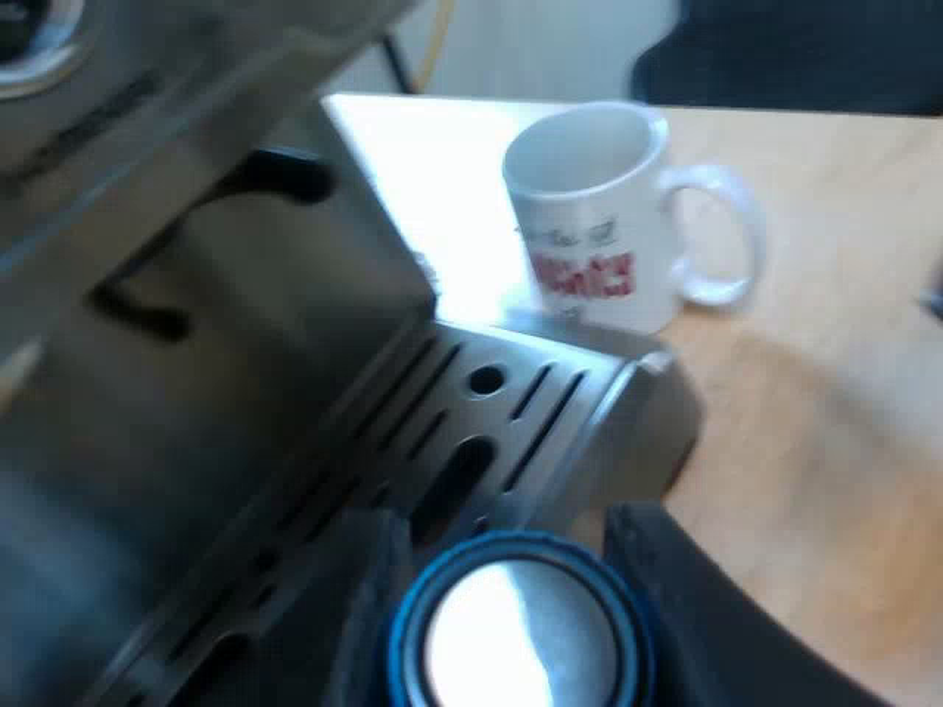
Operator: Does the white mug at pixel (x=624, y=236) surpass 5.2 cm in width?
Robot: yes
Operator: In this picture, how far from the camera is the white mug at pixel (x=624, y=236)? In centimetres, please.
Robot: 40.8 cm
